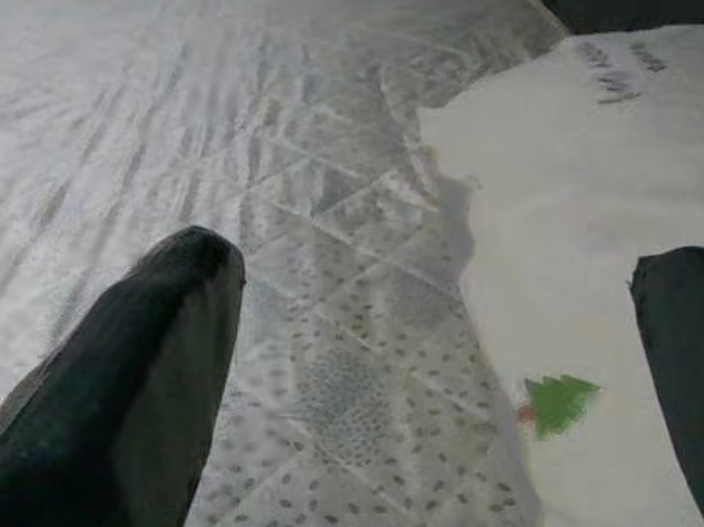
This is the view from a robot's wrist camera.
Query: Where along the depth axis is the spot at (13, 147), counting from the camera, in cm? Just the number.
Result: 83.9
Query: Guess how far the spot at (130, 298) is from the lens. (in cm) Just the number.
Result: 7.6
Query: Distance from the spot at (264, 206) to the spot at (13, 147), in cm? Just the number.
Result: 37.4
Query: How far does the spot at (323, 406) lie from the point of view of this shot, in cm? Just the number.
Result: 50.1
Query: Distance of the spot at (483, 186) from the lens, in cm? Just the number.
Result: 52.5
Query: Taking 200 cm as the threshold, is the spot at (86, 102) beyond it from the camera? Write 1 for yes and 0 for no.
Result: 0
